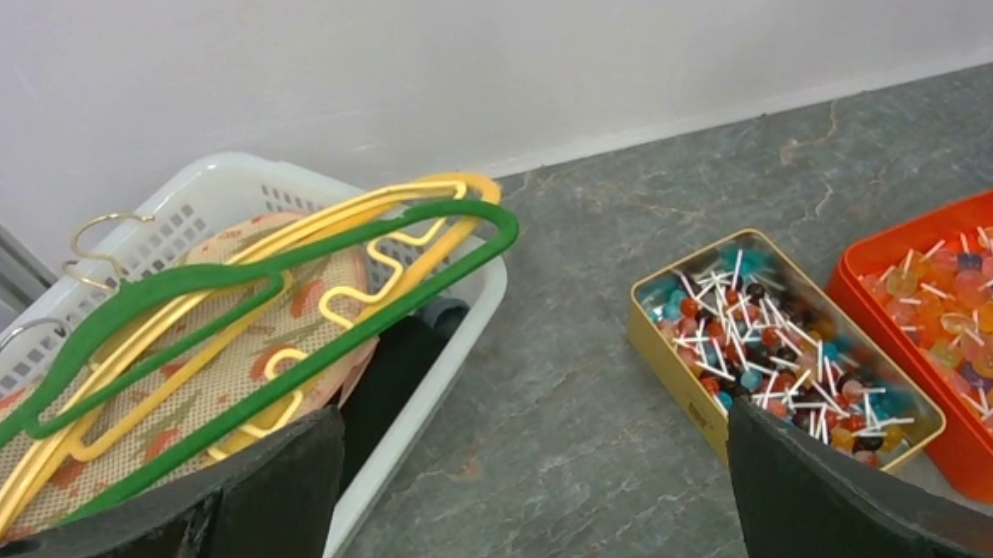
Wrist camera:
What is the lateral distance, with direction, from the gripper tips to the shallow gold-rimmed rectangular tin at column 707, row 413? Right by 0.110 m.
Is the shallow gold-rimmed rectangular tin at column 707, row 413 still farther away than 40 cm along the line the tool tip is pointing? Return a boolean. False
